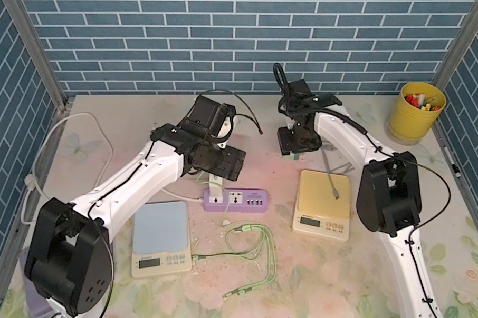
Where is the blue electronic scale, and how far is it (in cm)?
(159, 247), 89.5 cm
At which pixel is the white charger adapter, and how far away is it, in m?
(215, 181), 0.940 m
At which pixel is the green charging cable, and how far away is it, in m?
(265, 234), 0.932 m
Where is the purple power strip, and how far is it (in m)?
(234, 199), 0.973 m
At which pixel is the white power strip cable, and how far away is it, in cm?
(29, 177), 106.1 cm
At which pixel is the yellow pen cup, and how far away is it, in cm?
(417, 110), 101.9 cm
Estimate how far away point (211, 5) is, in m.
1.011
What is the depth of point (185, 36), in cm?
109.2
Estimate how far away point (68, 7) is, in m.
1.015
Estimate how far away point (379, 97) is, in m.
1.273
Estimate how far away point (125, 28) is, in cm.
106.8
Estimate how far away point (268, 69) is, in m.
1.184
